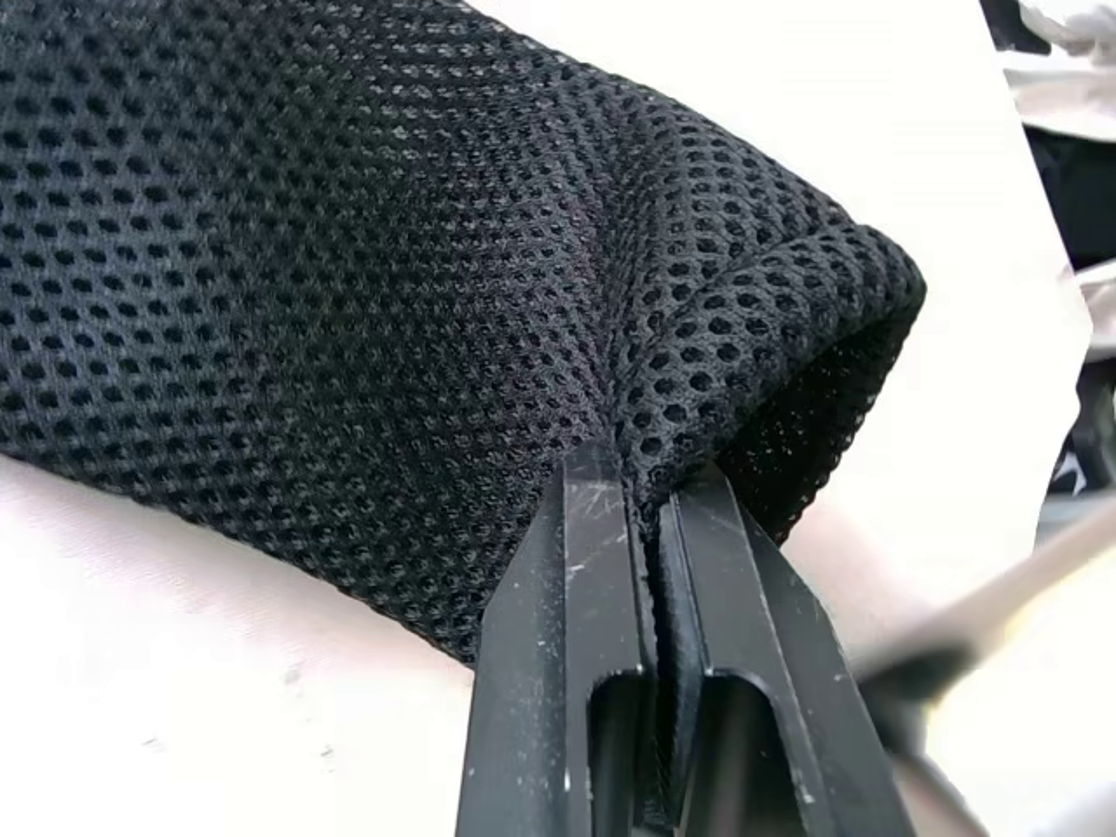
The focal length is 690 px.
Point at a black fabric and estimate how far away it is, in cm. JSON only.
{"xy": [342, 260], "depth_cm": 10.3}
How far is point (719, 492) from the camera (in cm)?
6.9
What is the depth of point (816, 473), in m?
0.096
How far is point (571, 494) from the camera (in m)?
0.069
